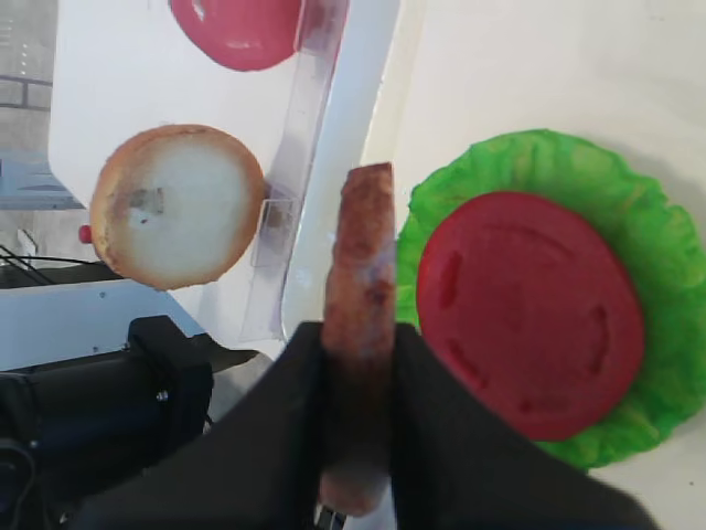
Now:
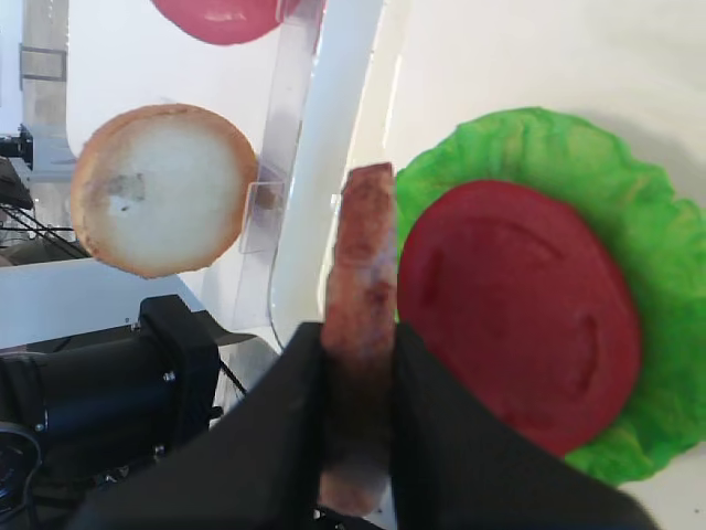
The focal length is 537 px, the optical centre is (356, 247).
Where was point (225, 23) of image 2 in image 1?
[244, 51]
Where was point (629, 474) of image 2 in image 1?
[637, 446]
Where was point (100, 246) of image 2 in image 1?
[119, 257]
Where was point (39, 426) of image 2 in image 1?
[33, 443]
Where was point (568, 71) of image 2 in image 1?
[567, 99]
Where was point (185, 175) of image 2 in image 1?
[200, 192]
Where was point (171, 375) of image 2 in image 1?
[164, 395]
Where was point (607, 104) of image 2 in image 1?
[602, 128]
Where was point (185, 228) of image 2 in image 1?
[197, 242]
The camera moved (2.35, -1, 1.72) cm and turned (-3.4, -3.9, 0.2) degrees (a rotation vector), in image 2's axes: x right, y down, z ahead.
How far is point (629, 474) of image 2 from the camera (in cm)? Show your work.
Same point in image 1: (637, 446)
Lens distortion: small
Corrected for the turn = (637, 446) rotated by (3.4, 3.9, -0.2) degrees = (680, 416)
Shift in y = 416 - 474 = -58 px
Pixels from centre = 416 - 247 = 169 px
Depth = (focal length * move down - pixels from centre * move ahead) / shift = (537 * (-1) - 169 * 1.72) / (-58) = (-537 - 290.68) / (-58) = -827.68 / (-58) = 14.3 cm
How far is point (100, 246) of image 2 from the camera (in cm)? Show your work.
Same point in image 1: (119, 257)
Lens distortion: small
Corrected for the turn = (119, 257) rotated by (3.4, 3.9, -0.2) degrees = (161, 226)
Shift in x = 161 - 100 = 61 px
Pixels from centre = 161 - 356 = -195 px
Depth = (focal length * move right - pixels from centre * move ahead) / shift = (537 * 2.35 - (-195) * 1.72) / 61 = (1261.95 - (-335.4)) / 61 = 1597.35 / 61 = 26.2 cm
